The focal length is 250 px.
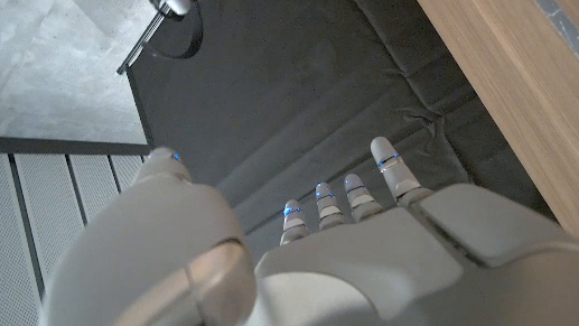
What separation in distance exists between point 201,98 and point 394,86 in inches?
21.52

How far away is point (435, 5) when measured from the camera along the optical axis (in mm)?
412

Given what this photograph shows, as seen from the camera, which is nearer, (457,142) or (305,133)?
(457,142)

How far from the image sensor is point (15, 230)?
0.948 m

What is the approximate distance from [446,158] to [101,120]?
1.487 metres

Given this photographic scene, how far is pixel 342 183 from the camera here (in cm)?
56.3

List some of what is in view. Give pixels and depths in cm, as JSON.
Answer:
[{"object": "dark strap", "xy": [170, 40], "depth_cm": 83.9}]

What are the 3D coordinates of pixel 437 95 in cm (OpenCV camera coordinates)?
(29.6, -12.3, 49.3)

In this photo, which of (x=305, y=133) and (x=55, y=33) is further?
(x=55, y=33)

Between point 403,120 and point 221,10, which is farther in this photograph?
point 221,10

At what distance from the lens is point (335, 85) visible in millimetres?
577

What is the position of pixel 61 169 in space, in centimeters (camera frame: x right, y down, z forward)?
(-105.9, 3.0, 117.8)

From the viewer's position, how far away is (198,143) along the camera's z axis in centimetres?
76.4

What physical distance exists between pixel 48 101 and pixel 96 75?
0.709 ft

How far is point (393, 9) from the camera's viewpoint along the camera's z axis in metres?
0.530

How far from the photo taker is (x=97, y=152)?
1.371 metres

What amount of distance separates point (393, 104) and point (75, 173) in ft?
4.750

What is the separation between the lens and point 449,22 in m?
0.394
